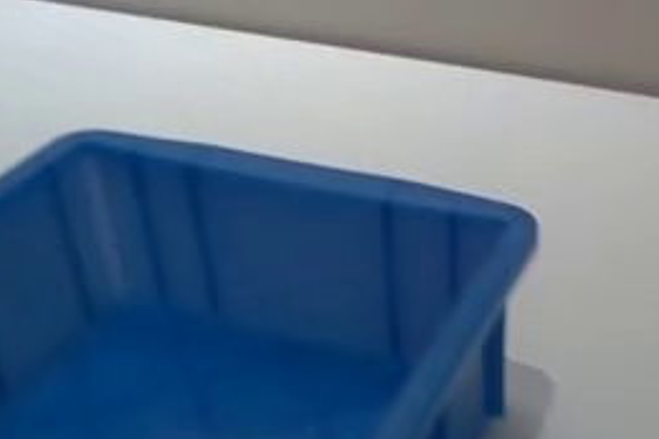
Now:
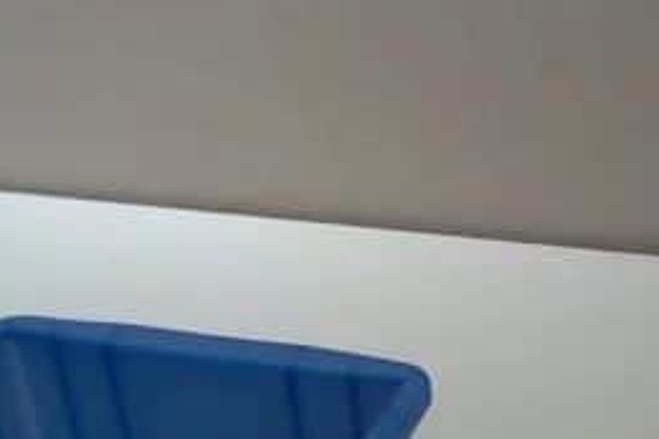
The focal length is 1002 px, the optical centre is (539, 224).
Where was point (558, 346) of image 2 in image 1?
[648, 200]
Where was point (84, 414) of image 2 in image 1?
[165, 238]
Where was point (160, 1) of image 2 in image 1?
out of view
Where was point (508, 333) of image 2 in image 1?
[595, 183]
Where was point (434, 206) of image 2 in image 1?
[517, 46]
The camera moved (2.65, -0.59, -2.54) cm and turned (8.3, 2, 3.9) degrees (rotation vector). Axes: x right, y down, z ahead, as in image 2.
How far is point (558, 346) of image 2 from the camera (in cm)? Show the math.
In image 1: (648, 200)
Lens distortion: small
With the camera's turn undone = (648, 200) rotated by (-8.3, -2, -3.9) degrees = (616, 339)
Shift in x = 616 - 558 = 58 px
Pixels from centre = 616 - 539 = 77 px
Depth = (focal length * move right - pixels from centre * move ahead) / shift = (1002 * 2.65 - 77 * (-2.54)) / 58 = (2655.3 - (-195.58)) / 58 = 2850.88 / 58 = 49.2 cm
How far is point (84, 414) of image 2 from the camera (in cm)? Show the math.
In image 1: (165, 238)
Lens distortion: small
With the camera's turn undone = (165, 238) rotated by (-8.3, -2, -3.9) degrees = (126, 413)
Shift in x = 126 - 84 = 42 px
Pixels from centre = 126 - 539 = -413 px
Depth = (focal length * move right - pixels from centre * move ahead) / shift = (1002 * 2.65 - (-413) * (-2.54)) / 42 = (2655.3 - 1049.02) / 42 = 1606.28 / 42 = 38.2 cm
